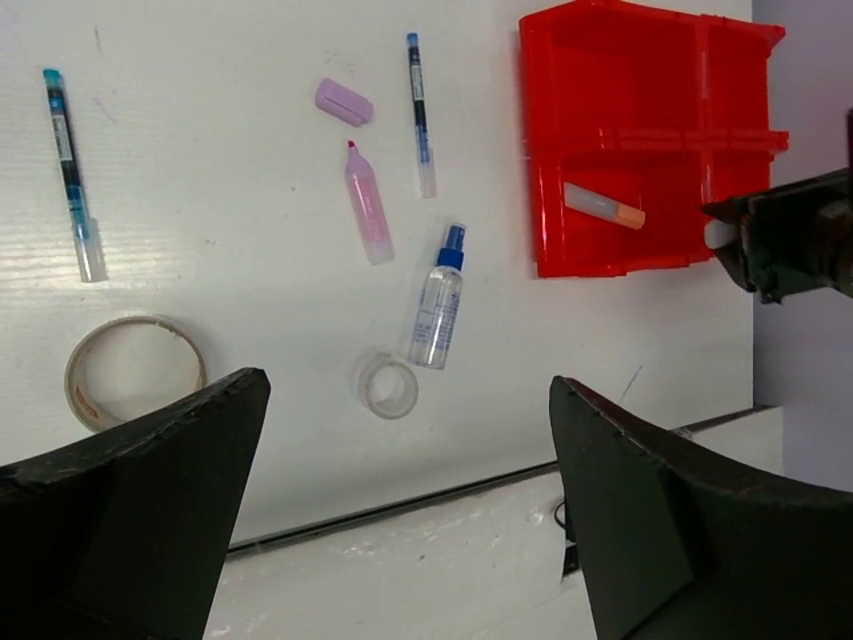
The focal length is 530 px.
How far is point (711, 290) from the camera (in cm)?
65.5
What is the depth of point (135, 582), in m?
0.085
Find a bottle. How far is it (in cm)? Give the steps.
Pixel: (443, 290)
Opposite edges: (426, 367), (456, 225)
Apparent size = √((456 - 426)² + (367 - 225)²) = 145 px
Real size ≈ 13.0 cm
Distance from the camera = focal length · real size / apparent size = 530 · 13.0 / 145 = 47.5 cm
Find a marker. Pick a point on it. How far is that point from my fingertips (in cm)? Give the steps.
Where the fingertips would meet: pixel (405, 383), depth ≈ 14.9 cm
Marker: pixel (89, 259), depth ≈ 36.3 cm
Ahead = object depth - fingertip depth = 36.3 - 14.9 = 21.4 cm
Right of the fingertips ≈ -22.9 cm
Down from the fingertips ≈ -6.2 cm
Total distance = √(ahead² + right² + down²) = √(21.4² + (-22.9)² + (-6.2)²) = 32.0 cm
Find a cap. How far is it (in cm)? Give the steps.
Pixel: (451, 256)
Opposite edges: (449, 265), (459, 224)
Apparent size = √((459 - 449)² + (265 - 224)²) = 42 px
Real size ≈ 3.9 cm
Distance from the camera = focal length · real size / apparent size = 530 · 3.9 / 42 = 49.2 cm
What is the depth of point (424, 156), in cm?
46.6
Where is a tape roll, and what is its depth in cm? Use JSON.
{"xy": [111, 390], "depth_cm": 37.2}
